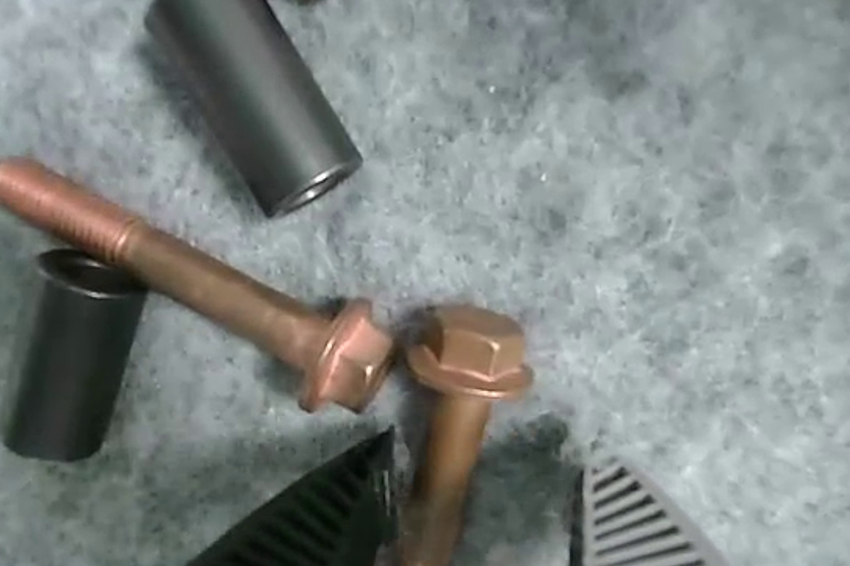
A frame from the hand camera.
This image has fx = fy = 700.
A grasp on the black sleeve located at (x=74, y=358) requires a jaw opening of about 16 millimeters.
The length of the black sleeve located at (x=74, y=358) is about 36 millimeters.
